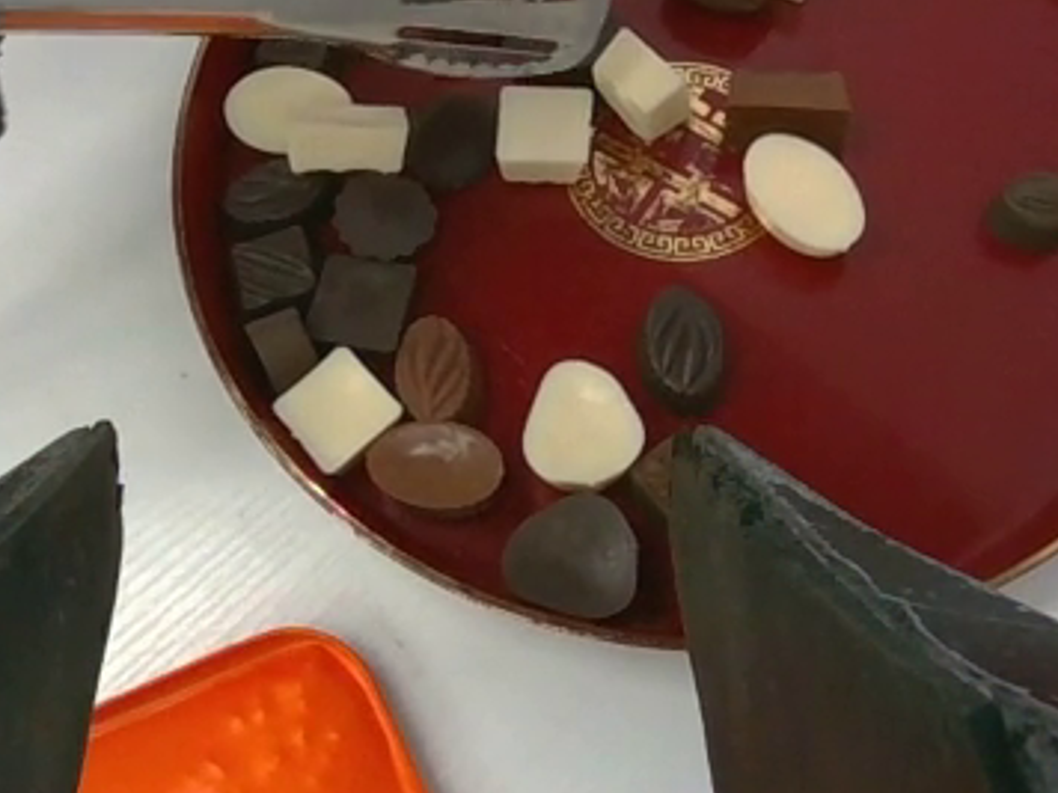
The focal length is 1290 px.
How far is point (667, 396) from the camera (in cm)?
34.8
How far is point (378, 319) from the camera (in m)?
0.361
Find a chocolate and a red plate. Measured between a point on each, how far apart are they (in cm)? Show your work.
Chocolate: pixel (572, 547), depth ≈ 32.5 cm
Red plate: pixel (973, 378), depth ≈ 34.8 cm
Offset across the image ≈ 11.9 cm
Depth offset = 34.8 − 32.5 = 2.3 cm
Distance = √(offset across the image² + depth offset²) = √(11.9² + 2.3²) = 12.1 cm
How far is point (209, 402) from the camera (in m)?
0.380
